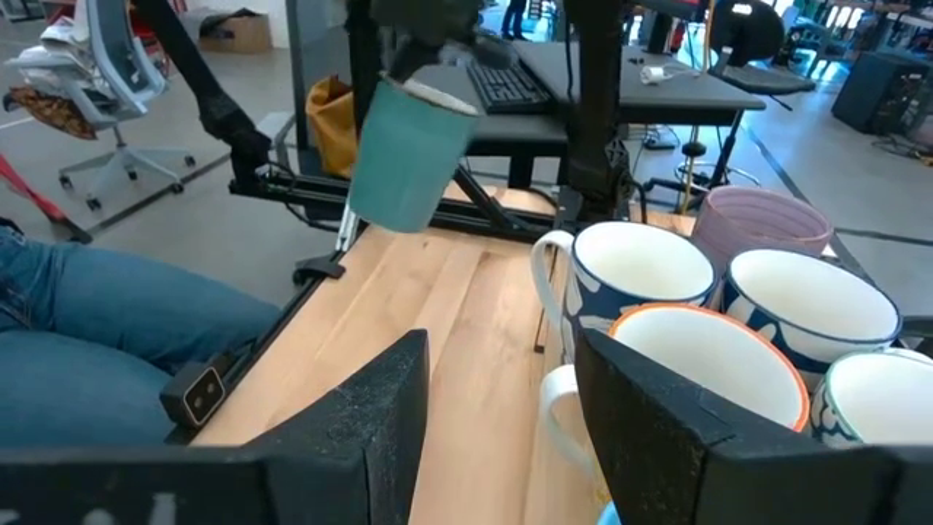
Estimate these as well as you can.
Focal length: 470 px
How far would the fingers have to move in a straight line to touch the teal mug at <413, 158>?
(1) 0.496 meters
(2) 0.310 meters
2
